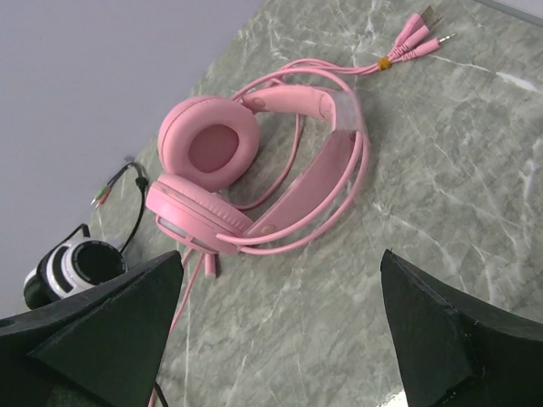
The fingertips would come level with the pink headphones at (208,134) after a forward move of 21.4 centimetres.
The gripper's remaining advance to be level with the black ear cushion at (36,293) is 12.9 centimetres.
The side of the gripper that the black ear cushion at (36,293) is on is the left.
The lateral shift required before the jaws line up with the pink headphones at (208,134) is 8.0 centimetres left.
